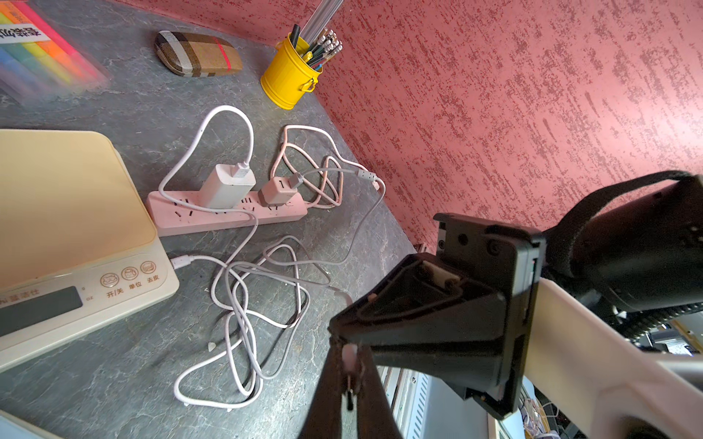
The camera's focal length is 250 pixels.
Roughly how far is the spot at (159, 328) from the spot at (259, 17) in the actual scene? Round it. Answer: 67 centimeters
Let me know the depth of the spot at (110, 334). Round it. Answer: 22 centimeters
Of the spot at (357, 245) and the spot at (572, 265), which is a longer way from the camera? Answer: the spot at (357, 245)
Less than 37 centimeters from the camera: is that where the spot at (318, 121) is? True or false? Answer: false
